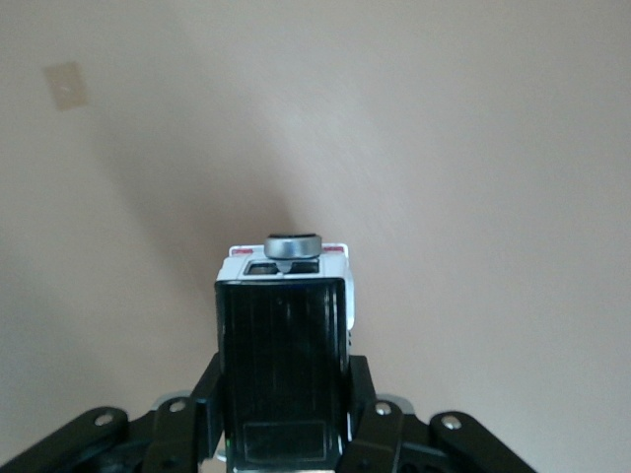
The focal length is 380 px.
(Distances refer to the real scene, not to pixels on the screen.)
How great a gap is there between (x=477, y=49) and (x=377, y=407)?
0.264m

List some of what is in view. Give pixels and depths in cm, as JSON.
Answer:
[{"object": "white jeep toy", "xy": [284, 345], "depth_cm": 12.5}]

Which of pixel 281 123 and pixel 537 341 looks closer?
pixel 281 123

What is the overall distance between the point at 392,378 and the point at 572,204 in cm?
19.9

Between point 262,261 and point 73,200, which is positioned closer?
point 262,261

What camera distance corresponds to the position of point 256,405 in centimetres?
12.7

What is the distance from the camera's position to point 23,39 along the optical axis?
0.250 meters

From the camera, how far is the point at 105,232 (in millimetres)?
274

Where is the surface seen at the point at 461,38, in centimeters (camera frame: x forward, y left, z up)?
(27.2, -10.3, 14.3)

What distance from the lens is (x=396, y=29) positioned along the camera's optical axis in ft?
0.877

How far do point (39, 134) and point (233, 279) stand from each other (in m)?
0.229

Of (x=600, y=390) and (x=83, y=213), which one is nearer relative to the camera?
(x=83, y=213)

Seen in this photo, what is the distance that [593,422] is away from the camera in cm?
33.2

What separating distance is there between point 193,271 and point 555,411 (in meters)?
0.327

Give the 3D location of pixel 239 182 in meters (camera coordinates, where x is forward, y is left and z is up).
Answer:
(0.276, 0.057, 0.040)

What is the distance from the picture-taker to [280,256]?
0.449 feet

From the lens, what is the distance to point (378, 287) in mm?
297

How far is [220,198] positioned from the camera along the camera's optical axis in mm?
277
